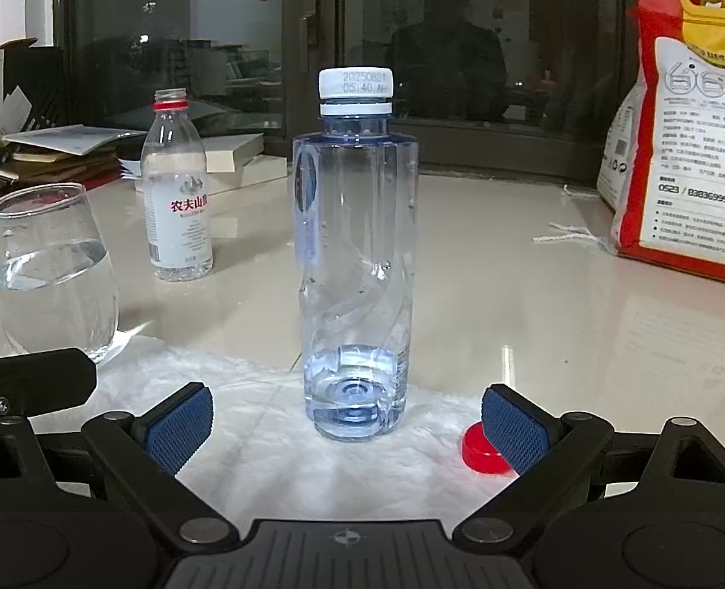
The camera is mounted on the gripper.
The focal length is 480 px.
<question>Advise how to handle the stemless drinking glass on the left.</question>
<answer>Gently, keeping it upright to avoid spills</answer>
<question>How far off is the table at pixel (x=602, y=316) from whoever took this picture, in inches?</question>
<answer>14.8 in</answer>
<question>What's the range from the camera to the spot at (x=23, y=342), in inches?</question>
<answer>9.7 in</answer>
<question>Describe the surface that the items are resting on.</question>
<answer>A glossy beige tabletop, partly covered by white tissue-like material</answer>
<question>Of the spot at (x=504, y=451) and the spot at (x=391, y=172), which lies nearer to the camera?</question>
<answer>the spot at (x=504, y=451)</answer>
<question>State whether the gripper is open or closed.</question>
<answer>The gripper is open.</answer>
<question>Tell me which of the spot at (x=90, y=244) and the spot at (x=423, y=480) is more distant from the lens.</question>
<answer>the spot at (x=90, y=244)</answer>
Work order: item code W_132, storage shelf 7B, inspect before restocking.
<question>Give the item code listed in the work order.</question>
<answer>W_132</answer>
